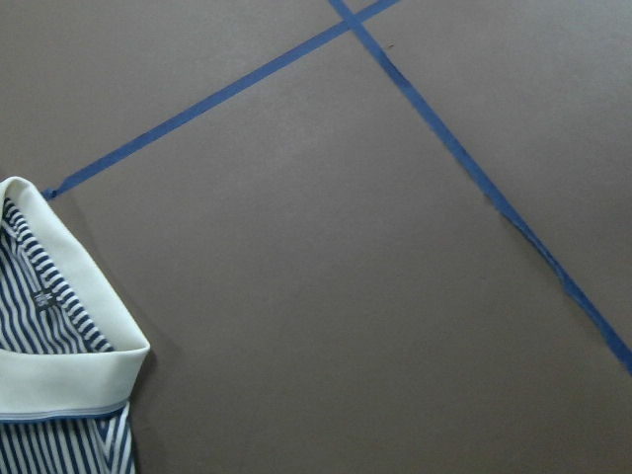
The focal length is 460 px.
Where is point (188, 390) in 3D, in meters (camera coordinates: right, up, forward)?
(-0.083, -0.100, 0.293)

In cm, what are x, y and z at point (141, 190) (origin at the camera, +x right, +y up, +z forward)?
(-12.8, 3.3, 33.4)

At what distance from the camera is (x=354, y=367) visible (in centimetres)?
29.2

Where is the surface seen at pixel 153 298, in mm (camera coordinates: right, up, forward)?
(-111, -43, 311)

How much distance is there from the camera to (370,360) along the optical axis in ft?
0.96

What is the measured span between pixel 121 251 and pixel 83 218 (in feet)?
0.13

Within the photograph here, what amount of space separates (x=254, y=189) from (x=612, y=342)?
25.8 cm

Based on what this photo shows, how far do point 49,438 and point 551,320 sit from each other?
1.068ft

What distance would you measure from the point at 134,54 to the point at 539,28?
1.064ft

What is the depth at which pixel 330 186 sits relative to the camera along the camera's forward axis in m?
0.33

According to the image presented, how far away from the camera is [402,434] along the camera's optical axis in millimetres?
280

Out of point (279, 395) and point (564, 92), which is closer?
point (279, 395)

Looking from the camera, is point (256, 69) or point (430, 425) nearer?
point (430, 425)

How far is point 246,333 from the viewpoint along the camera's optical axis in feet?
0.99

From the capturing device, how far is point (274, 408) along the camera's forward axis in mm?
287

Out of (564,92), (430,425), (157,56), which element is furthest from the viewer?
(157,56)

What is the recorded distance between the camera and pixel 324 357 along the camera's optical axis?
0.29m

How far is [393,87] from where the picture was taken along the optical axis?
35.0 cm

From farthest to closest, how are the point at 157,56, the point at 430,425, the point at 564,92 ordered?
the point at 157,56 → the point at 564,92 → the point at 430,425

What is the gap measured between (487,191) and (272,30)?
8.38 inches

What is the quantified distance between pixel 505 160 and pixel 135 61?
0.973 ft

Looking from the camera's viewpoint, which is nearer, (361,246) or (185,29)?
(361,246)

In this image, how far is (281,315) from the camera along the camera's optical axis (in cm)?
30.4
